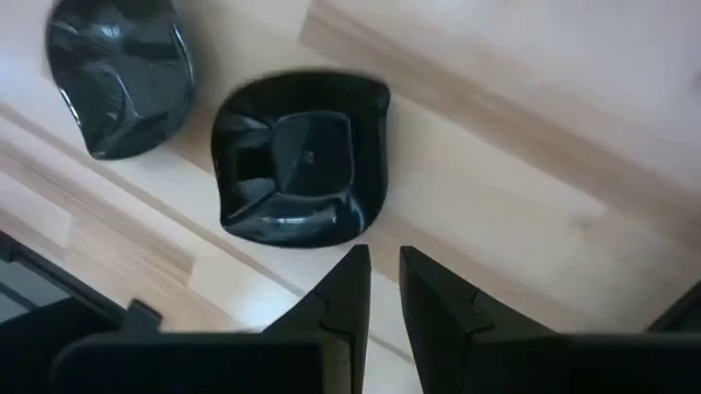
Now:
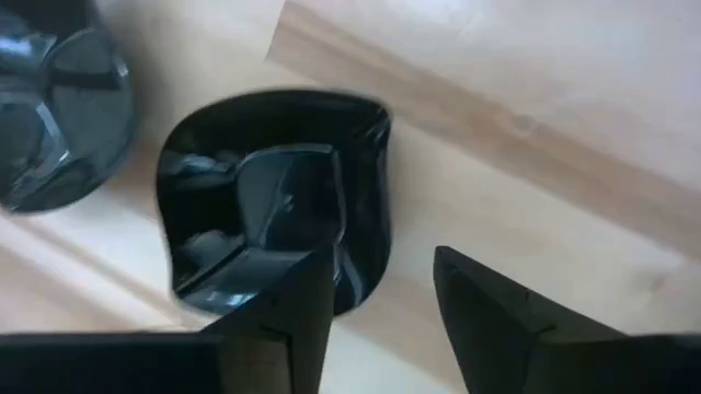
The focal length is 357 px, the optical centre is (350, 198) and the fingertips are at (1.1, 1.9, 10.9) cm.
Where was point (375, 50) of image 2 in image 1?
[381, 39]
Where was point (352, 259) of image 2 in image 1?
[356, 202]
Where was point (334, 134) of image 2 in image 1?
[347, 105]
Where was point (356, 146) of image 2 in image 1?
[363, 115]
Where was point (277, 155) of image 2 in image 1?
[303, 120]
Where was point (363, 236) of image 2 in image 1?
[366, 184]
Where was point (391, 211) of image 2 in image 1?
[389, 164]
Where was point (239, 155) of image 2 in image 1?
[274, 118]
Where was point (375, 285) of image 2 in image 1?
[373, 218]
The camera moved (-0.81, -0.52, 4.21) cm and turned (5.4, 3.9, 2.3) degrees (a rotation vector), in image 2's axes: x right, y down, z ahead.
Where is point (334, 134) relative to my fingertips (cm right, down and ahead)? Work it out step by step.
Match in image 1: (347, 105)
Lens distortion: small
Without the rotation = (347, 105) rotated by (-5.4, -3.9, -2.3) degrees = (320, 141)
Shift in x = 320 − 334 = -14 px
Pixels from centre = 320 − 350 = -30 px
Depth = (focal length × move right − pixels from centre × move ahead) ÷ shift = (357 × (-0.81) − (-30) × 4.21) ÷ (-14) = (-289.17 − (-126.3)) ÷ (-14) = -162.87 ÷ (-14) = 11.6 cm
Right of the camera = (x − centre x) × depth ÷ focal length = (334 − 350) × 11.6 ÷ 357 = -0.5 cm
Down from the camera = (y − centre y) × depth ÷ focal length = (134 − 198) × 11.6 ÷ 357 = -2.1 cm
Offset = (right, down, depth) − fingertips = (-0.5, -2.1, 11.6) − (1.1, 1.9, 10.9) = (-1.6, -4.0, 0.7) cm
If I closed now, would that point be between the fingertips? no
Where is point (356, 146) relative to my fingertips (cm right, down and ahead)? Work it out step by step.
Match in image 1: (363, 115)
Lens distortion: small
Without the rotation = (363, 115) rotated by (-5.4, -3.9, -2.3) degrees = (336, 150)
Shift in x = 336 − 356 = -20 px
Pixels from centre = 336 − 350 = -14 px
Depth = (focal length × move right − pixels from centre × move ahead) ÷ shift = (357 × (-0.81) − (-14) × 4.21) ÷ (-20) = (-289.17 − (-58.94)) ÷ (-20) = -230.23 ÷ (-20) = 11.5 cm
Right of the camera = (x − centre x) × depth ÷ focal length = (356 − 350) × 11.5 ÷ 357 = 0.2 cm
Down from the camera = (y − centre y) × depth ÷ focal length = (146 − 198) × 11.5 ÷ 357 = -1.7 cm
Offset = (right, down, depth) − fingertips = (0.2, -1.7, 11.5) − (1.1, 1.9, 10.9) = (-0.9, -3.6, 0.6) cm
If I closed now, would that point be between the fingertips? no
